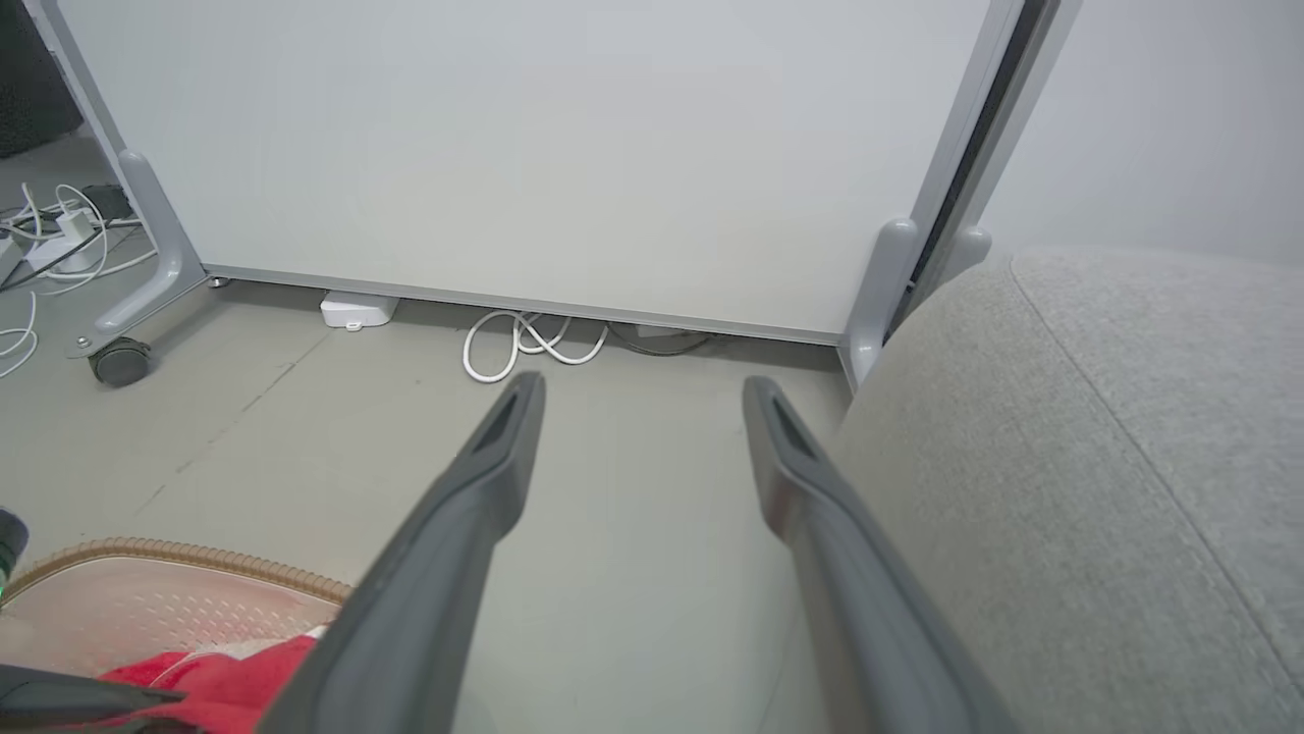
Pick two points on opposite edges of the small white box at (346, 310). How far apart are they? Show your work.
Actual size: about 9.7 cm
Edges: (321, 308), (391, 315)
Size in the image = sqrt((391 - 321)^2 + (315 - 308)^2) = 70 px
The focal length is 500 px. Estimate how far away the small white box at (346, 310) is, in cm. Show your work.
Depth = focal length * actual size / size in the image = 500 * 9.7 / 70 = 69.3 cm
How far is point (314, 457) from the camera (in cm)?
55.4
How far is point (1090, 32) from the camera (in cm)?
40.5
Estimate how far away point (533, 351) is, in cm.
70.6
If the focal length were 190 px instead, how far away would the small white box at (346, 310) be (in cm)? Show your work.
Depth = focal length * actual size / size in the image = 190 * 9.7 / 70 = 26.3 cm
